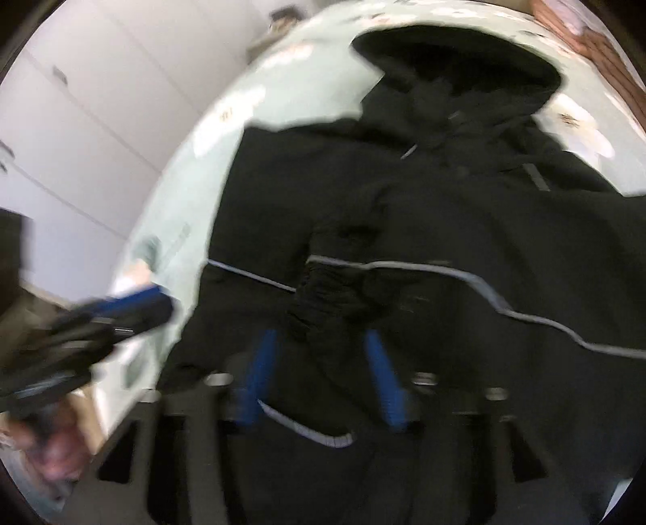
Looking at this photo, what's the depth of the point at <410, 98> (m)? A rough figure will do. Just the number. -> 0.24
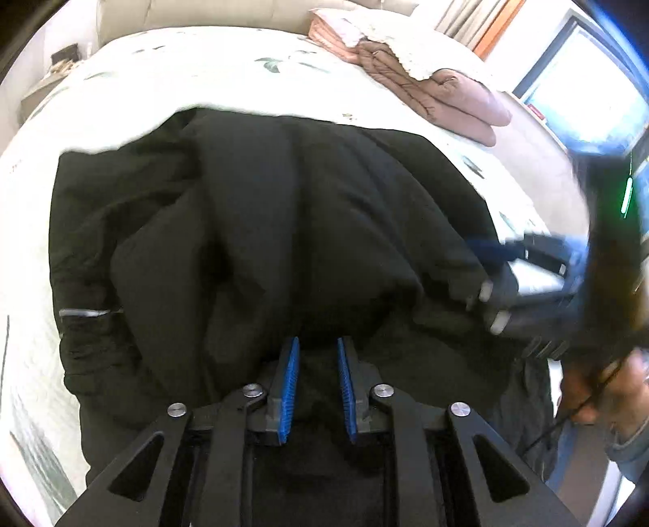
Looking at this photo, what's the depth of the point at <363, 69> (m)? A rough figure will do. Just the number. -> 0.79
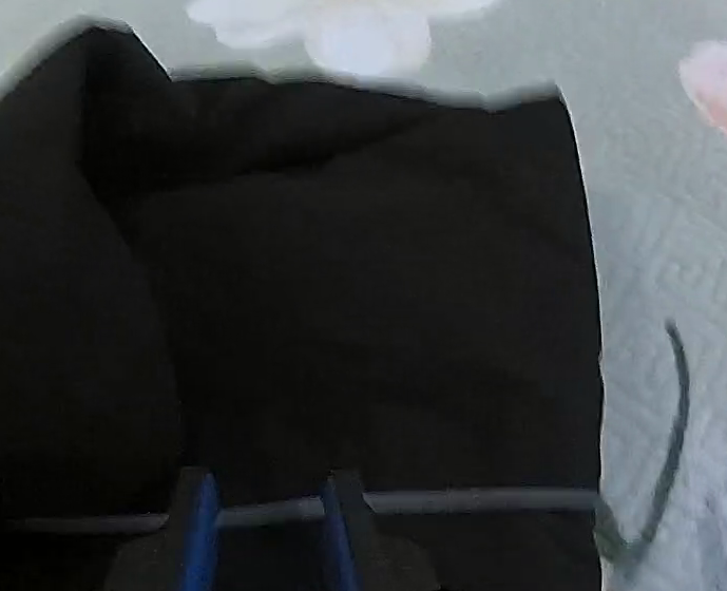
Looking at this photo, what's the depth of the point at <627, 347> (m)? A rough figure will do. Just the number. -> 0.24
